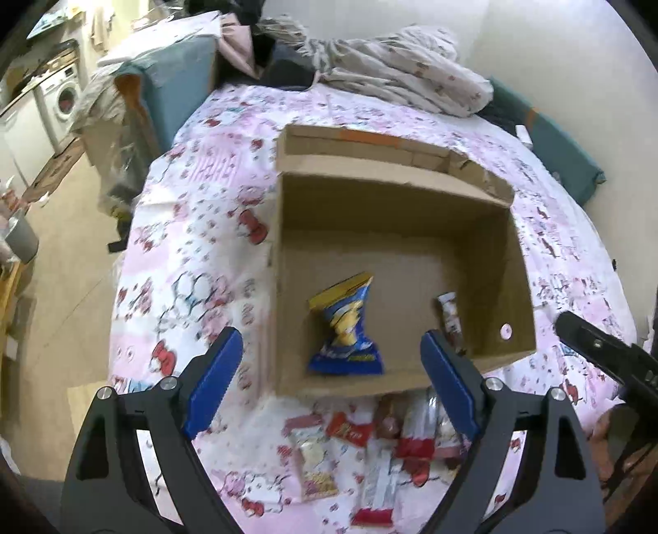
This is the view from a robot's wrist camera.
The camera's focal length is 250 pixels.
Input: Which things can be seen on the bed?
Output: A cardboard box, a blue and yellow snack bag, several small wrapped packets and a crumpled patterned blanket are on the bed.
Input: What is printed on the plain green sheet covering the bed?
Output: The sheet isn't plain green; it's pale pink and white with cartoon characters.
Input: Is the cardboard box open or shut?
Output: Open
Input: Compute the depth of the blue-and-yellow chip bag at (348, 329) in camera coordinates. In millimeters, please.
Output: about 227 millimeters
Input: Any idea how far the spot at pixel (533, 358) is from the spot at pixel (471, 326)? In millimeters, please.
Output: about 143 millimeters
